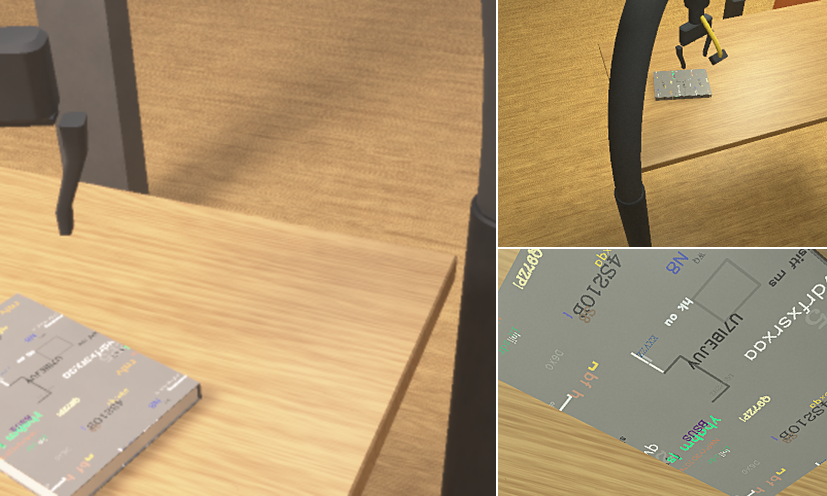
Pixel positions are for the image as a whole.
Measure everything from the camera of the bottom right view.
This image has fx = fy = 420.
what depth is the spot at pixel (798, 428) at
I need it in inches. Round it. Return JSON.
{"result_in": 10}
What's the distance from my viewpoint to the book at (702, 345)? I need it in inches. Round it. Return JSON.
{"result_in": 8}
What's the distance to the spot at pixel (544, 435) from the camera position? I need it in inches. Round it. Return JSON.
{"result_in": 10}
What's the depth of the spot at pixel (541, 477) in this frame? I need it in inches. Round it. Return JSON.
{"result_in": 11}
